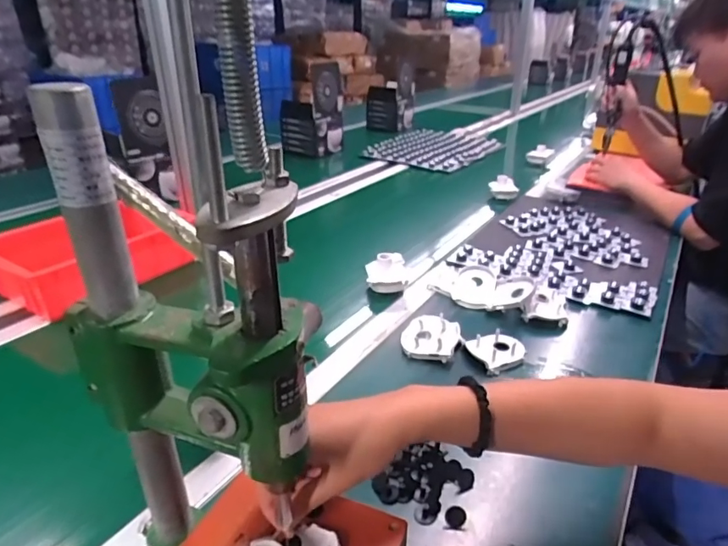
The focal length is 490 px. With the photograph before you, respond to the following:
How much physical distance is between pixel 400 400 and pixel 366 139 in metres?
1.740

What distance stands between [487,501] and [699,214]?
0.854 m

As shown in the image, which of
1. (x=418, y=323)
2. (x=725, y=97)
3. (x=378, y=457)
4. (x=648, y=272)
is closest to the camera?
(x=378, y=457)

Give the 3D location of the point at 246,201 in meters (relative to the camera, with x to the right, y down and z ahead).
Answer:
(-0.055, -0.034, 0.235)

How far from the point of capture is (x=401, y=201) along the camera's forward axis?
1.486m

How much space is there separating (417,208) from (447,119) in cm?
103.3

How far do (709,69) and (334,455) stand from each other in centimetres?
112.8

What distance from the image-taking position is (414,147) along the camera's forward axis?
5.538ft

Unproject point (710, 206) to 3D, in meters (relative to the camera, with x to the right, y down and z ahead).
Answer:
(0.712, -0.137, 0.979)

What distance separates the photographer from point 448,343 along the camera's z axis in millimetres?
660

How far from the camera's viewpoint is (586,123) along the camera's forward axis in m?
1.987

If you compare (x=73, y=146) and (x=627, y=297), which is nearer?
(x=73, y=146)

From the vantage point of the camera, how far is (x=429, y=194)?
153.6 centimetres

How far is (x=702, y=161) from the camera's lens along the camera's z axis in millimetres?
1260

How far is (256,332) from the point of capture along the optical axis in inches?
10.51

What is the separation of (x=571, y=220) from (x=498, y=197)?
0.217 m

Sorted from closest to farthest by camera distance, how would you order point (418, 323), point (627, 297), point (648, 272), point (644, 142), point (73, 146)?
point (73, 146)
point (418, 323)
point (627, 297)
point (648, 272)
point (644, 142)

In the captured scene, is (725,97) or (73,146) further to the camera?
(725,97)

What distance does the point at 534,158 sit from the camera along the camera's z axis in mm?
1512

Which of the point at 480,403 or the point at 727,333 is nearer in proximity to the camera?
the point at 480,403

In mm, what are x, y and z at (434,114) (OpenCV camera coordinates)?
(358, -807, 2482)

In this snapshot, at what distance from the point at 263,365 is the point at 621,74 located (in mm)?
1411

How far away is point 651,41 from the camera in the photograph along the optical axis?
74.75 inches
